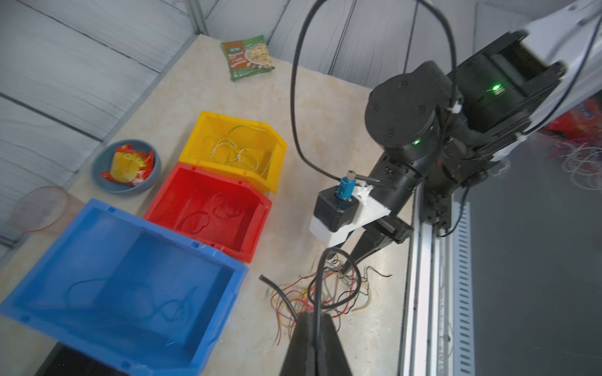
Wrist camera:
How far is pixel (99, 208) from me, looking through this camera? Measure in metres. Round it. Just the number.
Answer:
0.30
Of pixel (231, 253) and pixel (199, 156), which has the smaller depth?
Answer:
pixel (231, 253)
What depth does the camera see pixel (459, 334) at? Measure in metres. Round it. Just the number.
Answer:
0.39
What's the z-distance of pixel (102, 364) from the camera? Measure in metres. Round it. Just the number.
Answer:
0.32
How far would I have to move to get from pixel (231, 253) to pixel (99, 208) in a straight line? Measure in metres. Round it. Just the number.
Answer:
0.19
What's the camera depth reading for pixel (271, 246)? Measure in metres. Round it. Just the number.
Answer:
0.42
